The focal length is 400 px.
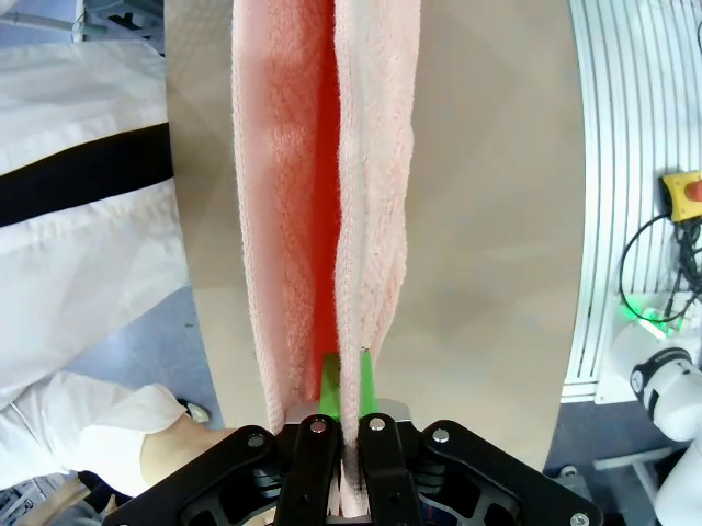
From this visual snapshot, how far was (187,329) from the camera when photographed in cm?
173.1

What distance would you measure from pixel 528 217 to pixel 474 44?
0.241 metres

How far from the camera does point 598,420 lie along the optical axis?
153.4 centimetres

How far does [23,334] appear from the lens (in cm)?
34.0

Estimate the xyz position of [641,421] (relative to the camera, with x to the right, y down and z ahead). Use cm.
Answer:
(144.5, 75.5, 149.3)

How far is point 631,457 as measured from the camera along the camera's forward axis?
5.067ft

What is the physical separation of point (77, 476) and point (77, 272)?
107.71 inches

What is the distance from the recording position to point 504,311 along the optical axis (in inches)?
21.13

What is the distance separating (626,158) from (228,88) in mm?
663

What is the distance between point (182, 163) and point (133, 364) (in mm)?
1736

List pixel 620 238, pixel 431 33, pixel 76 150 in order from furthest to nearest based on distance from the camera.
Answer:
pixel 620 238 → pixel 431 33 → pixel 76 150

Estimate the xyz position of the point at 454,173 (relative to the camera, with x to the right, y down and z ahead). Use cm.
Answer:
(13.7, -12.5, 49.8)

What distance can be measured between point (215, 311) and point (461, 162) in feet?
1.445

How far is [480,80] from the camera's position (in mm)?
455

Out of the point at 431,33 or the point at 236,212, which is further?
the point at 236,212

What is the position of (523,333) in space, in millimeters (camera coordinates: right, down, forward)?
(255, 94, 540)

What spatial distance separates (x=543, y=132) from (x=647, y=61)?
338mm

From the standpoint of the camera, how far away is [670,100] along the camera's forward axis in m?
0.503

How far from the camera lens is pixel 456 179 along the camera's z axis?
49.9 cm

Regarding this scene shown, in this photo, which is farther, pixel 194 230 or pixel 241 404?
pixel 241 404

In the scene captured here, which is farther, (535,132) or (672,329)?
(672,329)

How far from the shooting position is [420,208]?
1.703 ft

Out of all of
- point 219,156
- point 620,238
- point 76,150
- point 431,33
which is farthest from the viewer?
point 620,238
